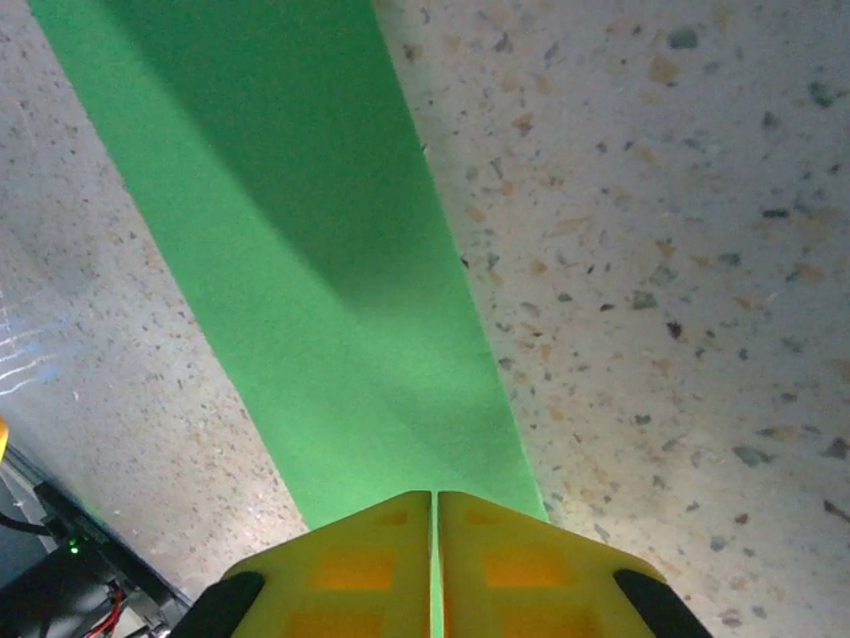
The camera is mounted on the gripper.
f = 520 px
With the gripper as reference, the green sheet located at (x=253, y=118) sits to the left.
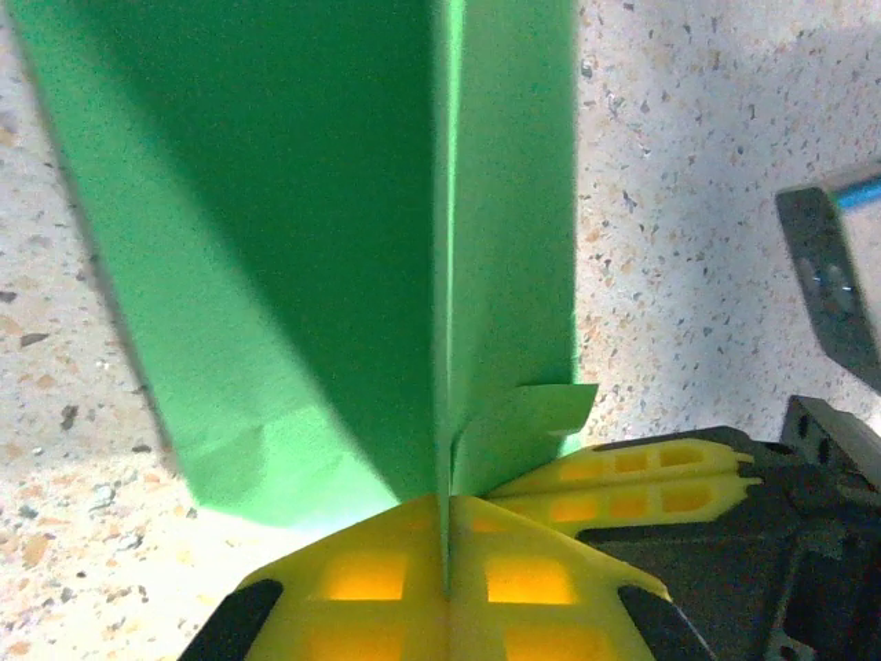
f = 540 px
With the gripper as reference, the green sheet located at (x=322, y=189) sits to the left.
